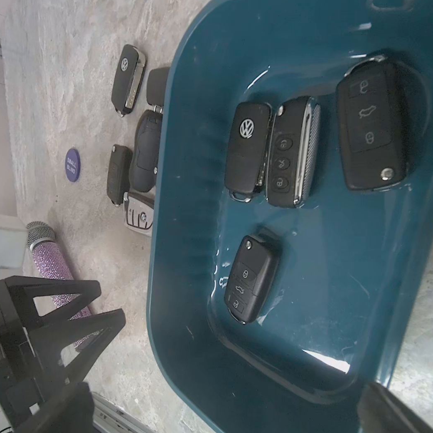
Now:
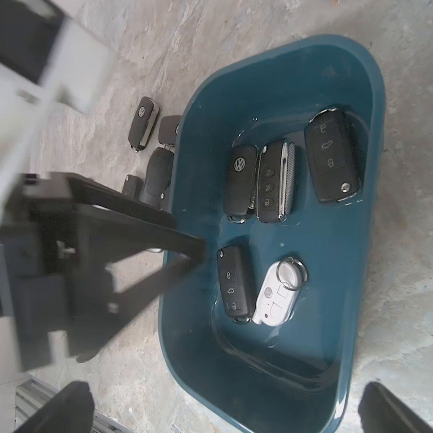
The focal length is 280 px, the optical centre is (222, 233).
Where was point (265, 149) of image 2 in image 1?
[281, 111]
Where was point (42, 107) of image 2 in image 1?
moved
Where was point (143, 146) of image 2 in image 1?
[129, 108]
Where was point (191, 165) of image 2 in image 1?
[188, 134]
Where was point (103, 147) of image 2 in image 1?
[85, 111]
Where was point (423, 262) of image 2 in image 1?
out of view
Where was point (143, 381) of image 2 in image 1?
[148, 372]
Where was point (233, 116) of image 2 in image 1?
[240, 66]
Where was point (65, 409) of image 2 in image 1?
on the gripper
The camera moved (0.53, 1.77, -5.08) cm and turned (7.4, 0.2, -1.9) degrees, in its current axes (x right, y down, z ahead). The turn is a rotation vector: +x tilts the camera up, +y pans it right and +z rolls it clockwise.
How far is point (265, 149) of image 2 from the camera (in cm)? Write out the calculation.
Match in image 1: (281, 111)
Lens distortion: small, but non-square pixels can throw off triangulation
Estimated depth: about 24.7 cm
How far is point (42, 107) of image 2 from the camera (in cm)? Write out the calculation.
Match in image 1: it moved, so can't triangulate
Estimated depth: about 12.7 cm
